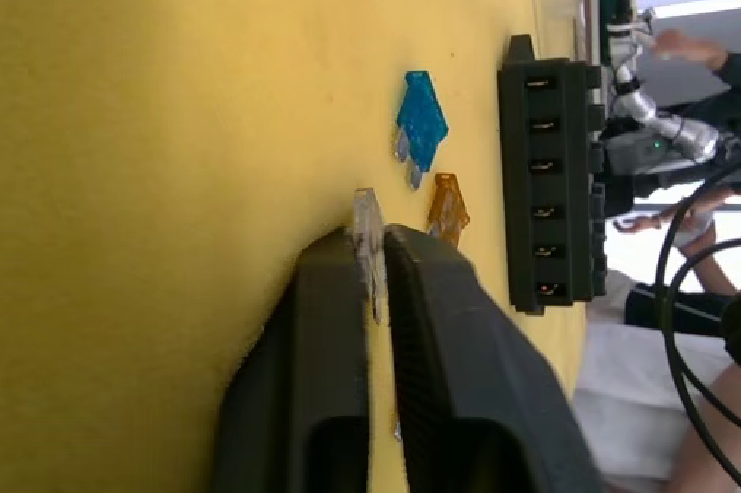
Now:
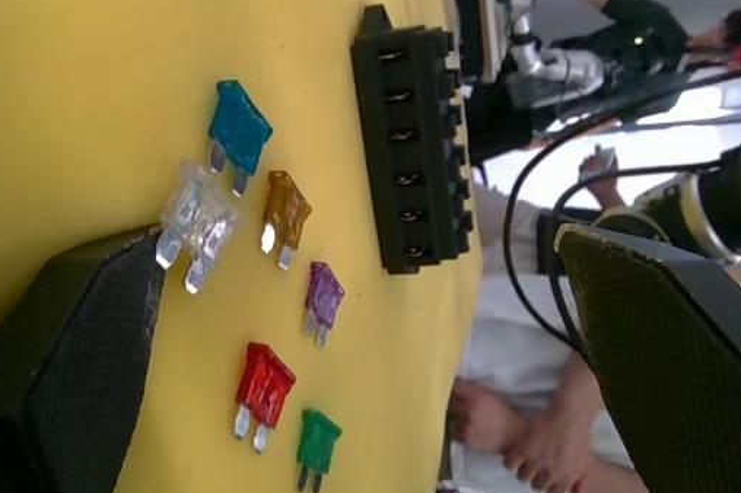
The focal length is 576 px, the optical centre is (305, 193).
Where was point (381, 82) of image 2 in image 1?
[527, 109]
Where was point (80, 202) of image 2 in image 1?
[305, 155]
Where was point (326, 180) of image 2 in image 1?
[474, 198]
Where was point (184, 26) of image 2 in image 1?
[386, 13]
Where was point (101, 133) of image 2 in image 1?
[324, 94]
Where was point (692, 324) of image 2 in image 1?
on the gripper
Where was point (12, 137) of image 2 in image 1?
[264, 77]
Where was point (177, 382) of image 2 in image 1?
hidden
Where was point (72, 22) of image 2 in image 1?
out of view
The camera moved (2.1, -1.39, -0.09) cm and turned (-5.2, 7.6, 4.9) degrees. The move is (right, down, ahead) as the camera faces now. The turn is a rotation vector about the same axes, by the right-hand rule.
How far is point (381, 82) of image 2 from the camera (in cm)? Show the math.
Same point in image 1: (527, 109)
Lens distortion: small
With the camera's turn undone = (527, 109) rotated by (5.2, -7.6, -4.9) degrees = (436, 44)
Shift in x = 436 − 381 = 55 px
Pixels from centre = 436 − 305 = 131 px
Depth = (focal length × move right − pixels from centre × move ahead) / shift = (576 × 2.1 − 131 × (-0.09)) / 55 = (1209.6 − (-11.79)) / 55 = 1221.39 / 55 = 22.2 cm
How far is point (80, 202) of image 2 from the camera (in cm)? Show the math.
Same point in image 1: (305, 155)
Lens distortion: small
With the camera's turn undone = (305, 155) rotated by (5.2, -7.6, -4.9) degrees = (222, 105)
Shift in x = 222 − 80 = 142 px
Pixels from centre = 222 − 305 = -83 px
Depth = (focal length × move right − pixels from centre × move ahead) / shift = (576 × 2.1 − (-83) × (-0.09)) / 142 = (1209.6 − 7.47) / 142 = 1202.13 / 142 = 8.5 cm
